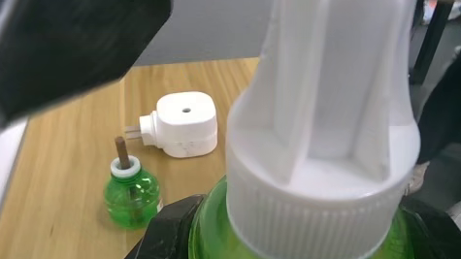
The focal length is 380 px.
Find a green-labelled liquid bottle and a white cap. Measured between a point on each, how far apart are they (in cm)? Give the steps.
Green-labelled liquid bottle: at (302, 257), depth ≈ 5.6 cm
White cap: at (323, 138), depth ≈ 5.3 cm
Gap in the image plane ≈ 1.7 cm
Depth gap = 5.6 - 5.3 = 0.3 cm
Straight-line distance = √(gap in the image plane² + depth gap²) = √(1.7² + 0.3²) = 1.7 cm
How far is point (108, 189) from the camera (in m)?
0.27
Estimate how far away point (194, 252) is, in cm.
6.8
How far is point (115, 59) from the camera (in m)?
0.06
